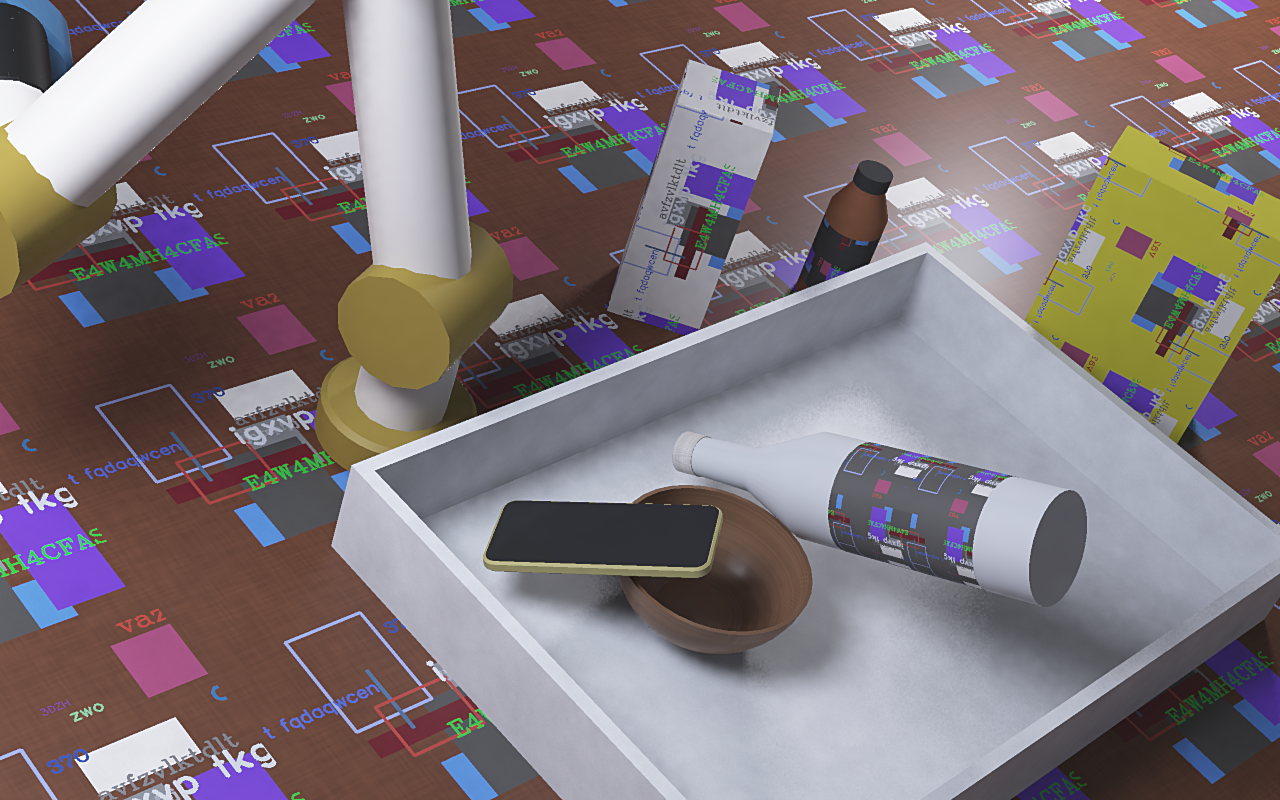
What distance separates the bottle at [849, 226] from the camera? Use metres. Leave out the unit.

1.64

Camera distance of the box at [694, 198]? Use metres. Leave out the unit.

1.54

Quick one: point [1239, 401] or point [648, 352], which is farther out from the camera?

point [1239, 401]

distance camera the bowl at [736, 585]
Use metres. Leave out the unit.

1.40

